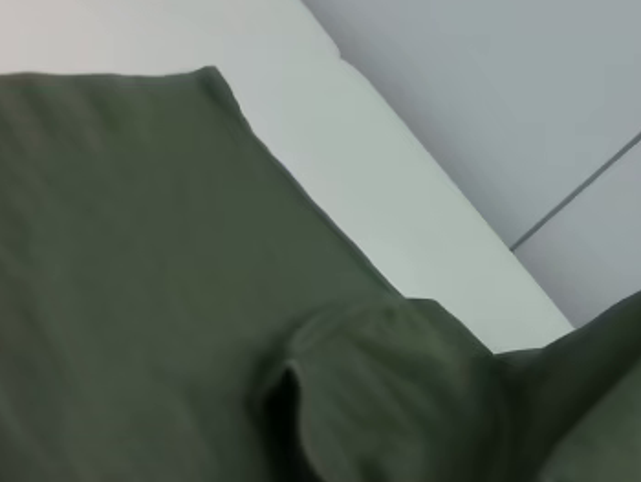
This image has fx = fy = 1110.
quick check: the shirt at [86, 387] or the spot at pixel [277, 308] closer to cam? Answer: the shirt at [86, 387]
quick check: the spot at pixel [178, 242] or the spot at pixel [489, 303] closer to cam? Answer: the spot at pixel [178, 242]
quick check: the spot at pixel [158, 61] or the spot at pixel [123, 279] closer to cam? Answer: the spot at pixel [123, 279]
quick check: the spot at pixel [339, 83] or the spot at pixel [187, 332] closer to cam? Answer: the spot at pixel [187, 332]
Tell me how far it is between the shirt at [86, 387] and the spot at pixel [123, 279]. Answer: 7.1 cm
Say how far the spot at pixel [277, 308] is from the spot at pixel [489, 303]. Answer: 28.1 cm
Kindly provide the distance between the spot at pixel [178, 242] and the spot at pixel [158, 61]. Answer: 17.1 cm
